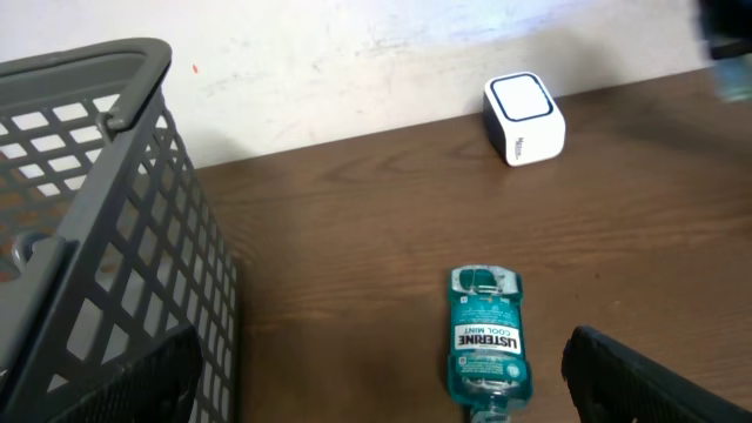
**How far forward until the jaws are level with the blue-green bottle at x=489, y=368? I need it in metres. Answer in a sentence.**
For the fingertips to be even with the blue-green bottle at x=489, y=368, the arm must advance 0.161 m.

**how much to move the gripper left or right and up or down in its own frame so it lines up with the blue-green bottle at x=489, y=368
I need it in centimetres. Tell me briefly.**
It's 9.4 cm to the right and 19.0 cm down.

